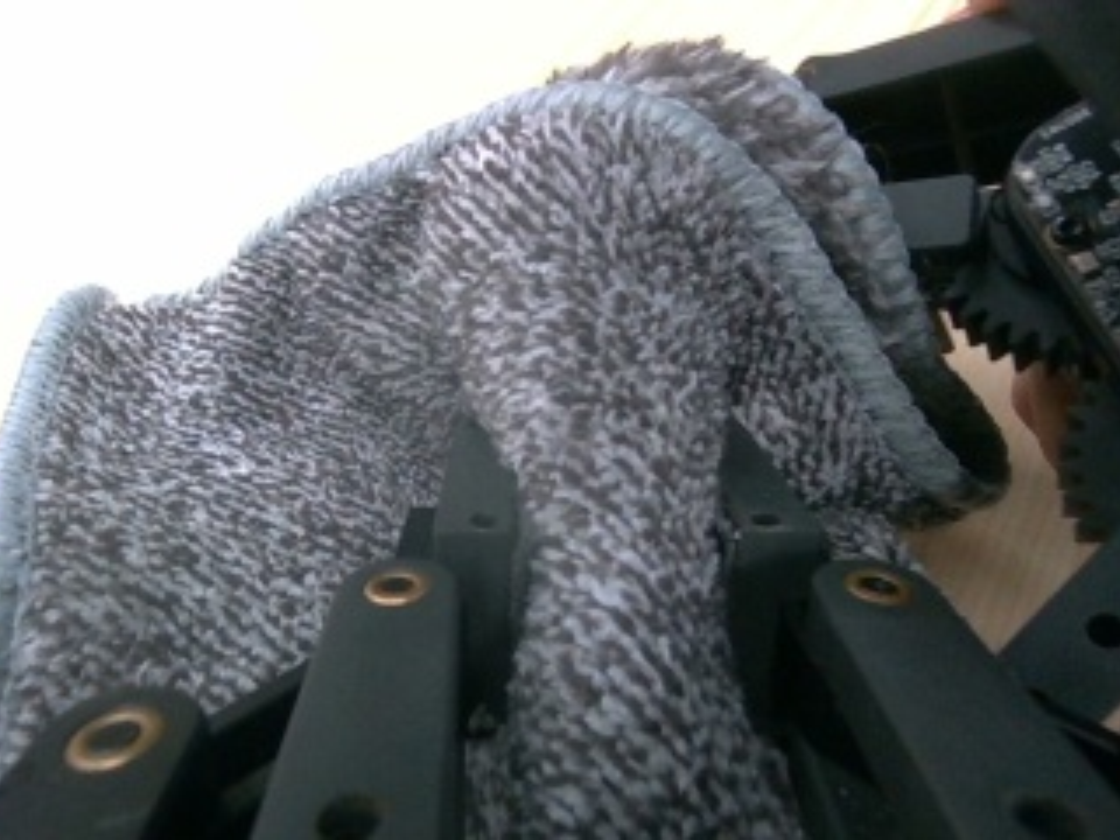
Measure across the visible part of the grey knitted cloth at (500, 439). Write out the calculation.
Actual size ≈ 12.2 cm
Edges: (1, 439), (999, 439)
Size in the image = 999 − 1 = 998 px
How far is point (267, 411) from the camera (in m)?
0.103
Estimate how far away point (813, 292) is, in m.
0.082
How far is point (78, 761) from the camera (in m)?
0.055
